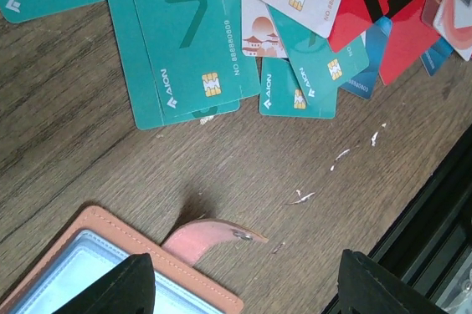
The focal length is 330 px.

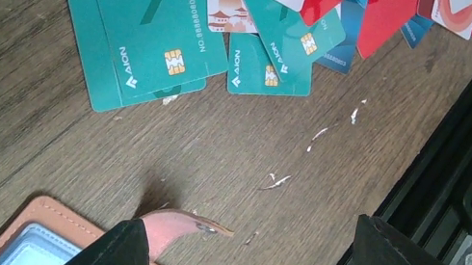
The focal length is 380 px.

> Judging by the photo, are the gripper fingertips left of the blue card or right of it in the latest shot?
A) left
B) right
A) left
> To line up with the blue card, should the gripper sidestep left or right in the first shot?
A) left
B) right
B) right
